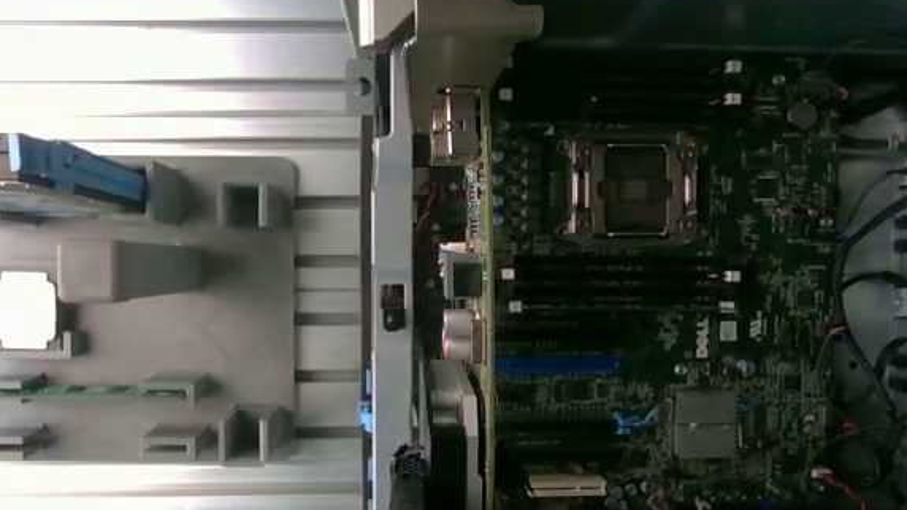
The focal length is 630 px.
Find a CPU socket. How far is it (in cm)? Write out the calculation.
Location: (631, 187)
Opposite edges: (568, 186), (696, 186)
Span in pixels = 696 - 568 = 128 px
True span ~ 8.6 cm
Distance = focal length * true span / span in pixels = 630 * 8.6 / 128 = 42.3 cm
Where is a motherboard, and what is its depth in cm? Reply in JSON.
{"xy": [660, 244], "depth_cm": 41.5}
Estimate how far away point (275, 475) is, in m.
0.434
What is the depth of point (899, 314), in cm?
43.8
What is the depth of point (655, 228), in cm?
41.3
